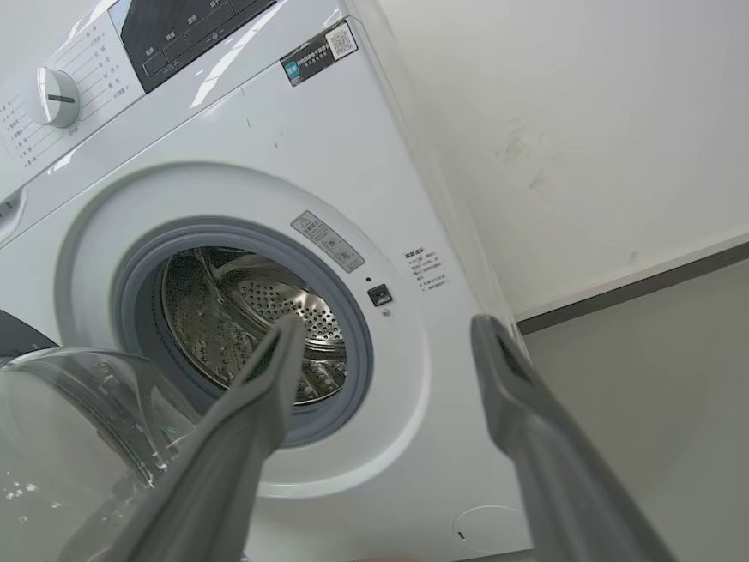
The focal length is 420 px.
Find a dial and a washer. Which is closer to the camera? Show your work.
Dial: pixel (51, 95), depth ≈ 40.5 cm
Washer: pixel (233, 202), depth ≈ 44.9 cm
Comparison: 40.5 < 44.9
Closer to the camera: dial
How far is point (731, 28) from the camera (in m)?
0.764
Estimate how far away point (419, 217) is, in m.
0.408
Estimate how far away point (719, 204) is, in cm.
90.5
